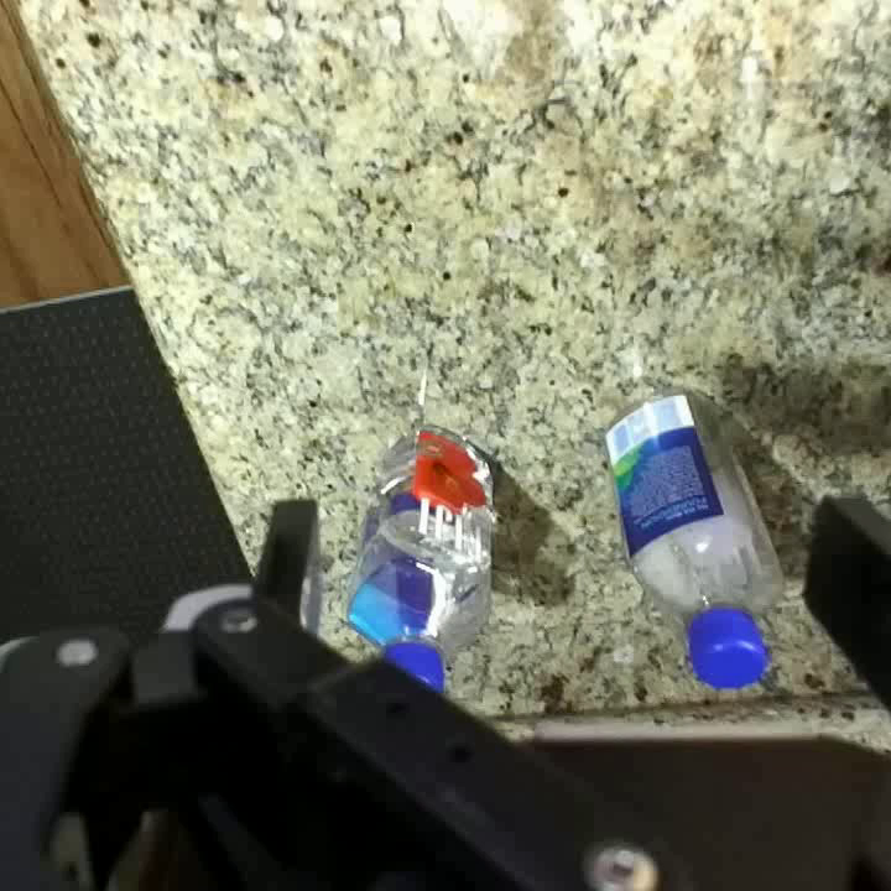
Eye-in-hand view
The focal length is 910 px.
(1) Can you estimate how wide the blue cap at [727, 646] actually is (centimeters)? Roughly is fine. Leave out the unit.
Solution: 3
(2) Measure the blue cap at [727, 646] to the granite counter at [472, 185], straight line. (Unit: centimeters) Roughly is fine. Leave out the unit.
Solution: 25
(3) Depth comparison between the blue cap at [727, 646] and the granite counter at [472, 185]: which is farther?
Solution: granite counter
